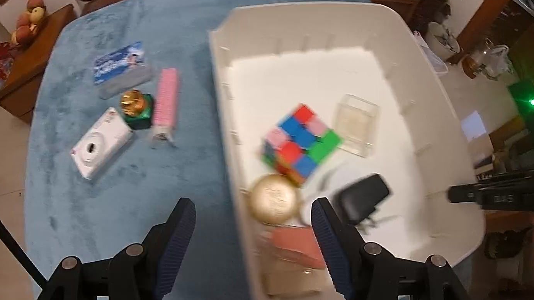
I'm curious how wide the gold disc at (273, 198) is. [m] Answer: 0.053
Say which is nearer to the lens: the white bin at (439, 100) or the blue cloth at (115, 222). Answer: white bin
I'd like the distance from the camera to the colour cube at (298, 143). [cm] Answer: 21.2
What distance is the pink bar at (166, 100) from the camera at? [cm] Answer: 27.0
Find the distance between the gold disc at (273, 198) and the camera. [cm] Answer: 23.3
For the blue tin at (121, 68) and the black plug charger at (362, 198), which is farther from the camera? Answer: blue tin
